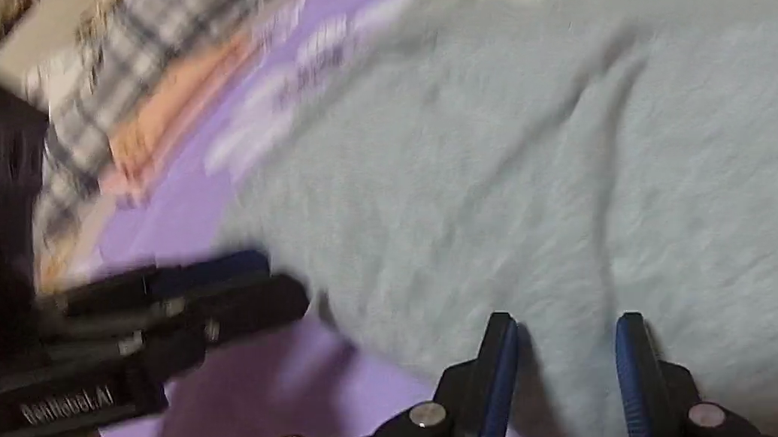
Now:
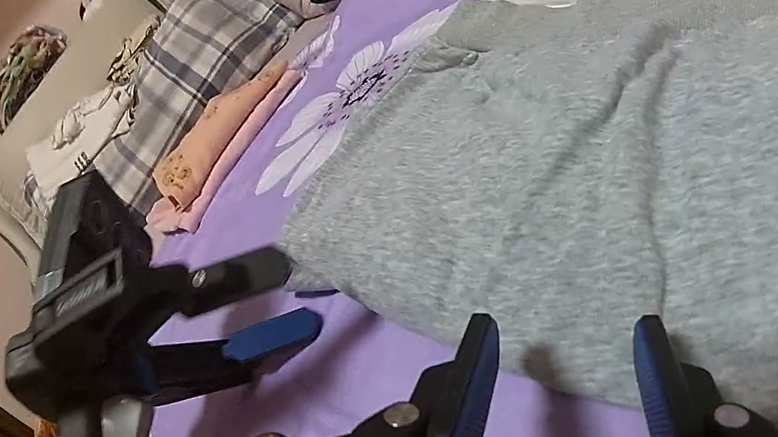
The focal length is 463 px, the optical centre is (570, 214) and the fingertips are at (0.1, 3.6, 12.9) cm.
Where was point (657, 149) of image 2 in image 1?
[613, 162]
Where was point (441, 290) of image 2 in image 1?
[365, 293]
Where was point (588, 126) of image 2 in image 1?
[538, 130]
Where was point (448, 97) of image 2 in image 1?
[398, 90]
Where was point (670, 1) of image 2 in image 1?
[642, 4]
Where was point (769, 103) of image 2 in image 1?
[741, 123]
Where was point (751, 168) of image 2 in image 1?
[716, 193]
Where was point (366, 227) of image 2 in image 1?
[300, 219]
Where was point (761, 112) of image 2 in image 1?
[731, 132]
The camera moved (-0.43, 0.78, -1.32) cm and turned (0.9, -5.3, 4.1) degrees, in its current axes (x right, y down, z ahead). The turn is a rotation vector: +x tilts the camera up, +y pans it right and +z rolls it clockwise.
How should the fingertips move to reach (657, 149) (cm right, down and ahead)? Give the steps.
Same point in image 1: (613, 162)
Lens distortion: too large to triangulate
Depth by eye: about 15.3 cm
Right of the camera = (x - centre x) * depth / focal length = (657 - 570) * 15.3 / 463 = 2.9 cm
Down from the camera = (y - centre y) * depth / focal length = (149 - 214) * 15.3 / 463 = -2.1 cm
From the fingertips = (right, down, depth) - fingertips = (2.9, -2.1, 15.3) - (0.1, 3.6, 12.9) = (2.8, -5.7, 2.4) cm
If I closed now, would that point be between the fingertips? no
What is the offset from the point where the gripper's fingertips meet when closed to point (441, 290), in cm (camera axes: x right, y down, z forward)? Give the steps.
Same point in image 1: (365, 293)
Lens distortion: too large to triangulate
Depth by eye: about 16.7 cm
Right of the camera: about -4.8 cm
Down from the camera: about 2.8 cm
From the fingertips = (right, down, depth) - fingertips = (-4.8, 2.8, 16.7) - (0.1, 3.6, 12.9) = (-4.9, -0.8, 3.8) cm
If I closed now, would that point be between the fingertips? no
